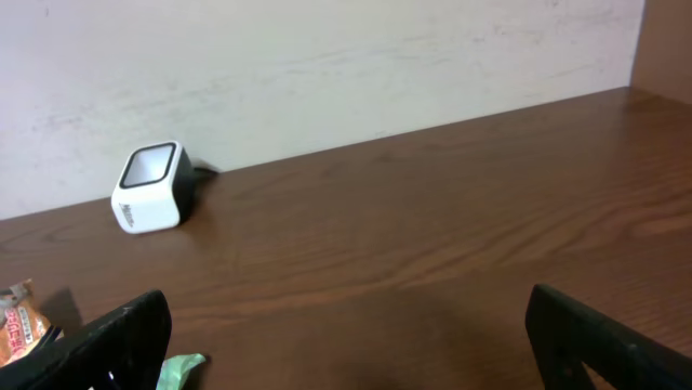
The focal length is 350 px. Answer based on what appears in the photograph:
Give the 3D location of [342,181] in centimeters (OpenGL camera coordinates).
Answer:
(-0.1, 1.7, -50.2)

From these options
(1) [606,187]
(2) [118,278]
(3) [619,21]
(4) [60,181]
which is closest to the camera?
(1) [606,187]

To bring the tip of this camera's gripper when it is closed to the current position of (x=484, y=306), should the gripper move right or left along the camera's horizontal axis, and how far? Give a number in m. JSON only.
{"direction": "right", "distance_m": 0.115}

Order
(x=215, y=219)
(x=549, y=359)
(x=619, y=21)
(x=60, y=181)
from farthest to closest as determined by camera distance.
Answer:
(x=60, y=181), (x=619, y=21), (x=215, y=219), (x=549, y=359)

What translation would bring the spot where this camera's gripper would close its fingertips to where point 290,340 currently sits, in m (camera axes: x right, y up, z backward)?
(-0.043, -0.087, -0.194)

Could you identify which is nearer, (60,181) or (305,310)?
(305,310)

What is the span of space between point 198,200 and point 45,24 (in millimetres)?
317

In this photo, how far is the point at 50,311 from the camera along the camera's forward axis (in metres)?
0.383

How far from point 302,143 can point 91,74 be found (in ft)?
1.084

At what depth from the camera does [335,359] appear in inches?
10.49

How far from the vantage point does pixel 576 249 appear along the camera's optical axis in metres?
0.310

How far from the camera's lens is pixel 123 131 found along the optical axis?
56.5cm

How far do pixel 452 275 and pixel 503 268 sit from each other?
0.147 feet

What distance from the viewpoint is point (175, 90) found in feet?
1.769

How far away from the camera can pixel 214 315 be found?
0.330m

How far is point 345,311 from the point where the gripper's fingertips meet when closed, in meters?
0.220

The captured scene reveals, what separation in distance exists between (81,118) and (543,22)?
732 millimetres

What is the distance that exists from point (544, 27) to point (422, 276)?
0.457m

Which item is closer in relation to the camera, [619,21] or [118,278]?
[118,278]

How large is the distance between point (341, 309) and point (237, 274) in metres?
0.131

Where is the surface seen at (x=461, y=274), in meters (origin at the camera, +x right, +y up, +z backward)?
(0.106, -0.073, -0.314)

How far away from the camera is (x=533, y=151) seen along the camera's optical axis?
47.0 centimetres

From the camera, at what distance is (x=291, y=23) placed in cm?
50.5

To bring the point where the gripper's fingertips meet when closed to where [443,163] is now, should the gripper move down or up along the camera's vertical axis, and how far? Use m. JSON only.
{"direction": "up", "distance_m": 0.077}

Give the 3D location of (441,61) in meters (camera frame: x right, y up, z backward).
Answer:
(0.154, 0.206, -0.546)

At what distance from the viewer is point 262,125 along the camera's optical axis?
0.576 metres

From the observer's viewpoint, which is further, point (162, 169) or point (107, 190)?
point (107, 190)
